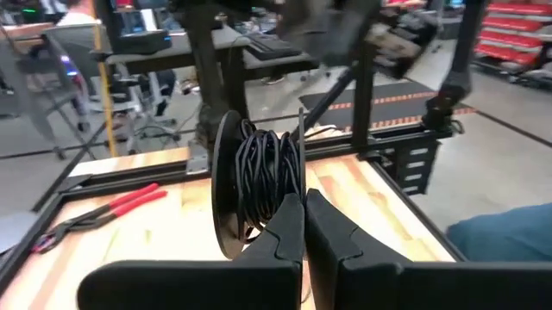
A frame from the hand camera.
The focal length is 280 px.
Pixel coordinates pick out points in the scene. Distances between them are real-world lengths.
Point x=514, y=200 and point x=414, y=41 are 192.9 cm apart.
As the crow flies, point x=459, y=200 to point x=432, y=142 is 113.7 cm.
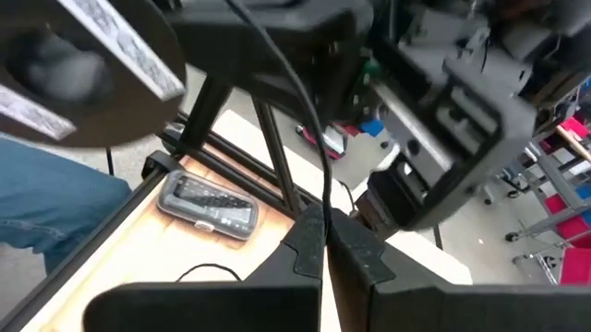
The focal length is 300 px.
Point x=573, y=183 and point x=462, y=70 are 386.8 cm apart.
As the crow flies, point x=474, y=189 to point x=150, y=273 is 40.5 cm.
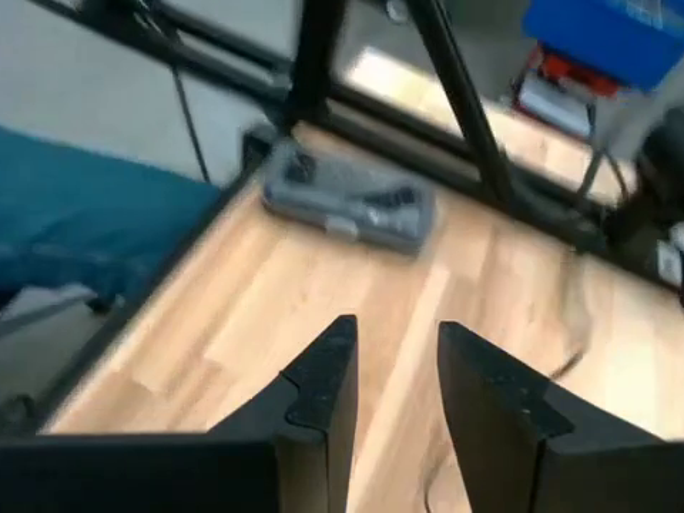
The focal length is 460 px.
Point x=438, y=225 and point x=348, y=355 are 38.3 cm apart.
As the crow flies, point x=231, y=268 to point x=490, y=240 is 25.1 cm.
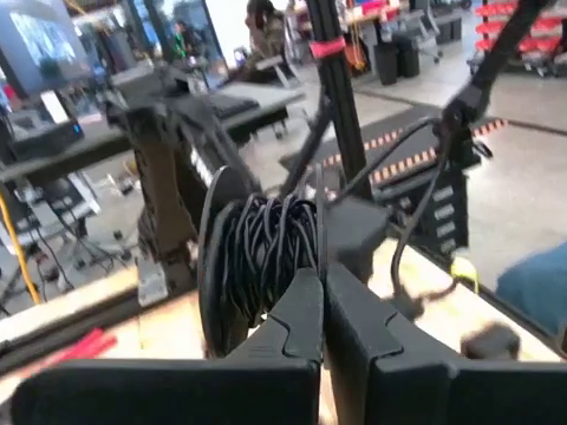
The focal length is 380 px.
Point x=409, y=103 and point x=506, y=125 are 111.2 cm apart.
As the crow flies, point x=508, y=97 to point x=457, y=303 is 333.8 cm.
